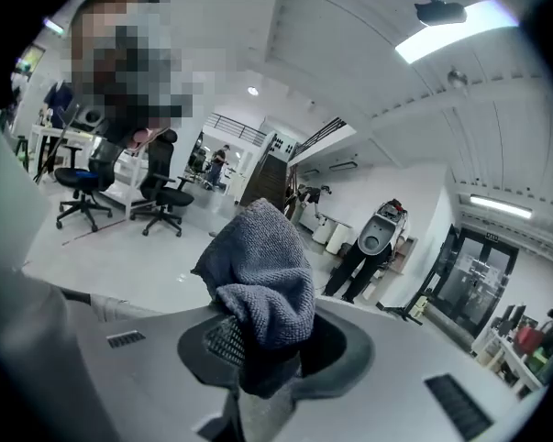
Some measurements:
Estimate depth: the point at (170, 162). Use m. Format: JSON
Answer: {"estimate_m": 1.530}
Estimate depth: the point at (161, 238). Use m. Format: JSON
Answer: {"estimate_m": 1.298}
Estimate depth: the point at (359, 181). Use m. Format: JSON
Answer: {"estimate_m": 3.672}
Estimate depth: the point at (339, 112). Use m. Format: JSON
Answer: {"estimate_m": 1.966}
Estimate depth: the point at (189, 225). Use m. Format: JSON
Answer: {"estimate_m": 1.949}
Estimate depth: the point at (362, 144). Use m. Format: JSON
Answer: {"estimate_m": 2.831}
